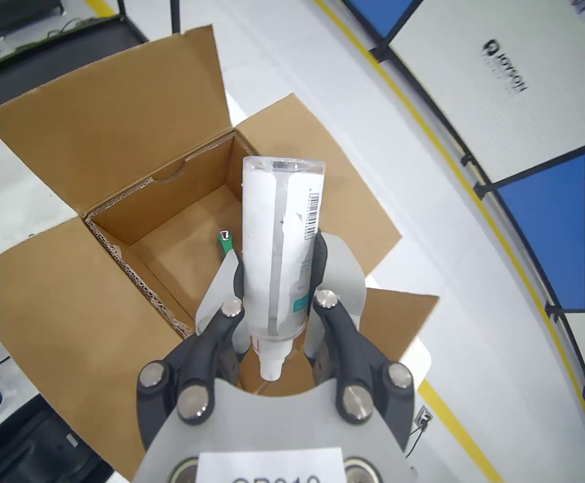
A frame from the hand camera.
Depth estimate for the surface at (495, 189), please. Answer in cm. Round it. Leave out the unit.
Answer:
191
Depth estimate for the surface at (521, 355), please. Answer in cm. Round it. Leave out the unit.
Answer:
174
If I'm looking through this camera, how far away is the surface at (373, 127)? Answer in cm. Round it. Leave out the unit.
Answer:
167
